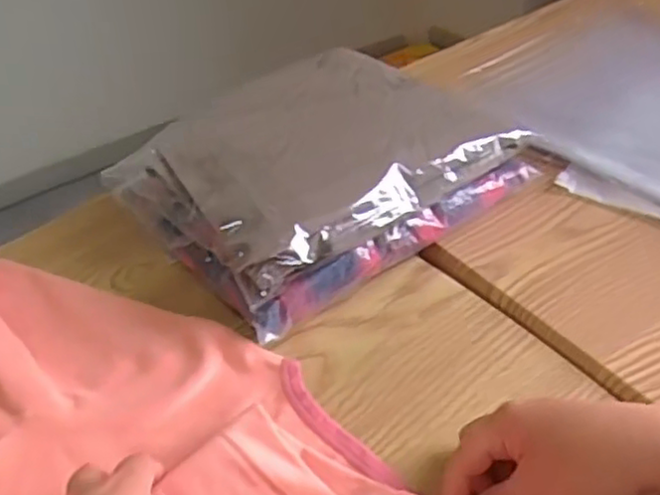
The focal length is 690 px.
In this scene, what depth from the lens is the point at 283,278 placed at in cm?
47.8

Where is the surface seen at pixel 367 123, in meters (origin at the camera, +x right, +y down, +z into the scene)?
(0.031, -0.102, 0.567)

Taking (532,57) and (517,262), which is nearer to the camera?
(517,262)

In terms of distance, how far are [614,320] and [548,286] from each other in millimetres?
52

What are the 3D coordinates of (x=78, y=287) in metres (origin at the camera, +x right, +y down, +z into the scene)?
(-0.210, 0.034, 0.576)

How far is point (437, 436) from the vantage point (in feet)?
1.442

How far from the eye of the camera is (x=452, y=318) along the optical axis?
1.673 feet

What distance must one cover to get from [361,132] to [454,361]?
0.197 metres

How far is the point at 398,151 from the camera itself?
0.529m

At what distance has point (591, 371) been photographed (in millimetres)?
460

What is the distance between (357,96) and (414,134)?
0.292 ft

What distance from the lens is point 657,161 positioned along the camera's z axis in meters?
0.598

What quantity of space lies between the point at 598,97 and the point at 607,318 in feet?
0.871

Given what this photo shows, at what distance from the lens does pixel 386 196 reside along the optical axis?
20.15 inches

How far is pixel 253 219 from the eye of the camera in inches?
19.35

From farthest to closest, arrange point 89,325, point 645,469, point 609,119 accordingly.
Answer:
point 609,119 → point 89,325 → point 645,469

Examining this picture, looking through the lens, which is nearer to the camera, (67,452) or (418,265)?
(67,452)

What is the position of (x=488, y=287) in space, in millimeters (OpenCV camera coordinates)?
(121, 31, 527)

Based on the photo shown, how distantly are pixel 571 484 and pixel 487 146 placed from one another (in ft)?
0.968

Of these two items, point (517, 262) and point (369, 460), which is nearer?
point (369, 460)

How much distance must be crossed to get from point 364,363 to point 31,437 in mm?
226

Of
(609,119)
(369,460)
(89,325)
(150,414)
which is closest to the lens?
(369,460)

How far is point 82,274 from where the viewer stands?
598 mm
